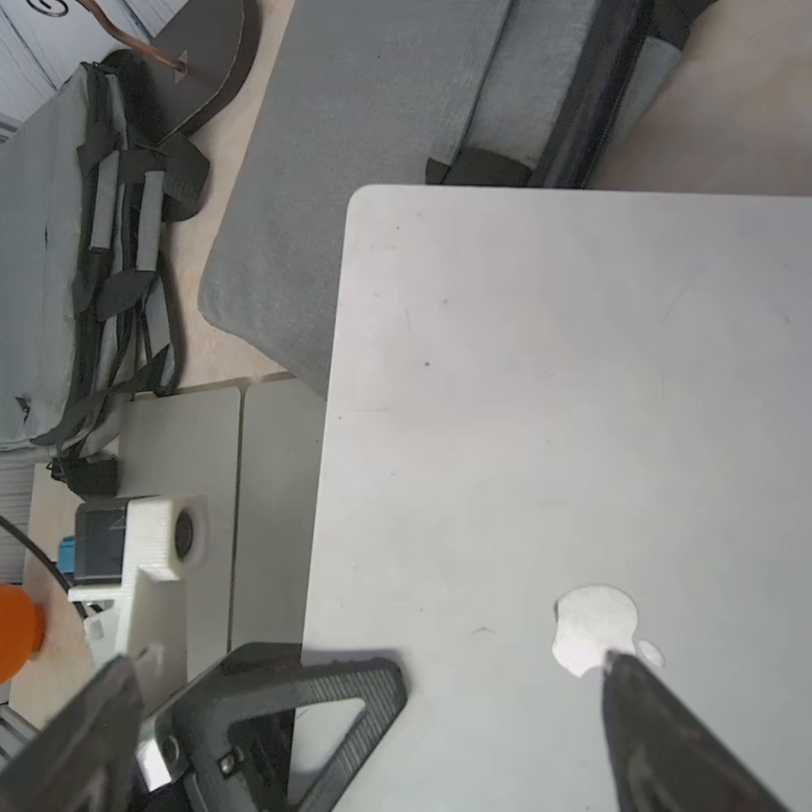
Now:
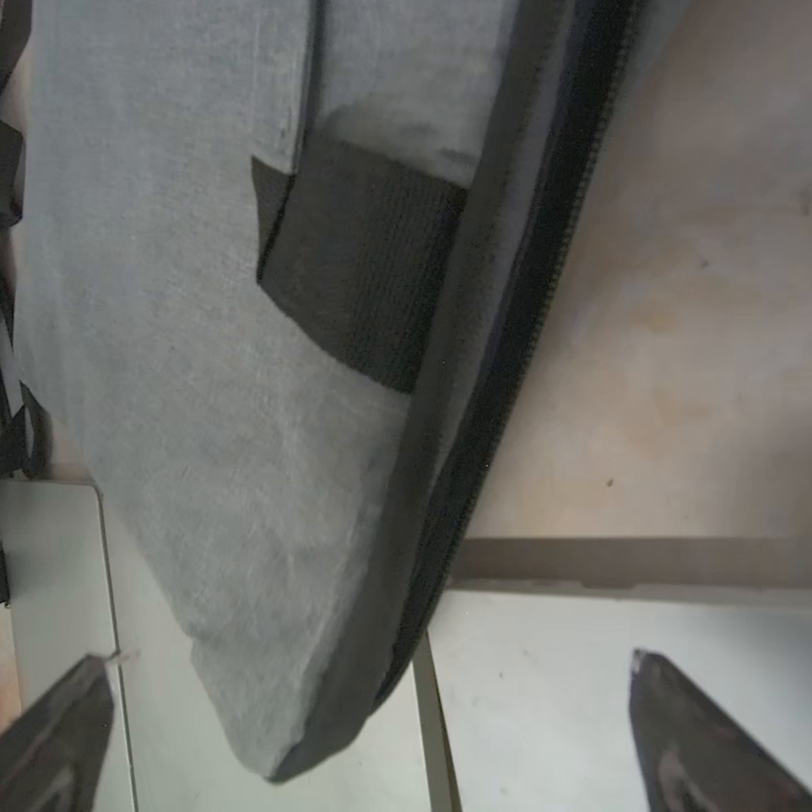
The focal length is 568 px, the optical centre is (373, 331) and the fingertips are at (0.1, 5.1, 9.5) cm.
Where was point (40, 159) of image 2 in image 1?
[253, 170]
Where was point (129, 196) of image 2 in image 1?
[333, 187]
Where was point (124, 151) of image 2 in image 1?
[334, 163]
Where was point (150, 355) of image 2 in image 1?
[335, 273]
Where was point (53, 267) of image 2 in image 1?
[255, 233]
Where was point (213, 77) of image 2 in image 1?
[407, 126]
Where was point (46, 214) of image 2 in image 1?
[255, 202]
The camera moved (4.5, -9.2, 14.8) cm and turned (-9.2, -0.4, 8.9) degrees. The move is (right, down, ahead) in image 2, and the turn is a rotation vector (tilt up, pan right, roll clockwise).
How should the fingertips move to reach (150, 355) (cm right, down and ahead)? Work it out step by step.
In image 1: (335, 273)
Lens distortion: small
Without the rotation = (335, 273) rotated by (9.2, 0.4, -8.9) degrees = (322, 185)
Disparity in x = 322 - 150 = 172 px
Pixels from centre = 322 - 373 = -51 px
Depth = (focal length * move right - pixels from centre * move ahead) / disparity = (568 * 4.5 - (-51) * 14.8) / 172 = (2556 - (-754.8)) / 172 = 3310.8 / 172 = 19.2 cm
Right of the camera = (x - centre x) * depth / focal length = (150 - 373) * 19.2 / 568 = -7.5 cm
Down from the camera = (y - centre y) * depth / focal length = (355 - 331) * 19.2 / 568 = 0.8 cm
From the fingertips = (right, down, depth) - fingertips = (-7.5, 0.8, 19.2) - (0.1, 5.1, 9.5) = (-7.6, -4.3, 9.7) cm
Is that point where the fingertips would close? no
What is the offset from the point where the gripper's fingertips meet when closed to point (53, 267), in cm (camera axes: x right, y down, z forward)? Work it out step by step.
In image 1: (255, 233)
Lens distortion: small
Without the rotation = (255, 233) rotated by (9.2, 0.4, -8.9) degrees = (233, 156)
Disparity in x = 233 - 53 = 180 px
Pixels from centre = 233 - 373 = -140 px
Depth = (focal length * move right - pixels from centre * move ahead) / disparity = (568 * 4.5 - (-140) * 14.8) / 180 = (2556 - (-2072)) / 180 = 4628 / 180 = 25.7 cm
Right of the camera: about -14.5 cm
Down from the camera: about -2.7 cm
From the fingertips = (right, down, depth) - fingertips = (-14.5, -2.7, 25.7) - (0.1, 5.1, 9.5) = (-14.6, -7.8, 16.2) cm
Is that point where the fingertips would close? no
